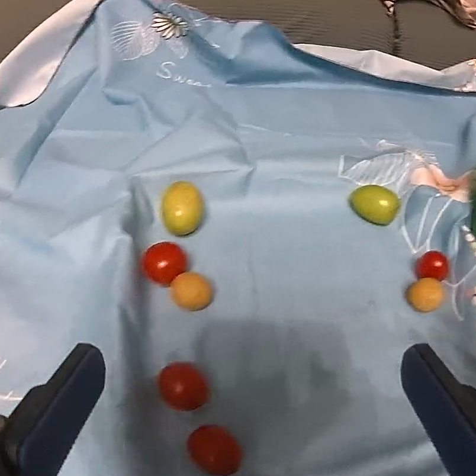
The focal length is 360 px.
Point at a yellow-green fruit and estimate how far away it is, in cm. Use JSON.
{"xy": [182, 206], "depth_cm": 27.5}
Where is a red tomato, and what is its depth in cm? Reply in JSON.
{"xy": [214, 449], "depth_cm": 16.1}
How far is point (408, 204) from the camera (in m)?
0.323
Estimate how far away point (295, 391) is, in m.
0.208
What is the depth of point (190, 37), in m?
0.462
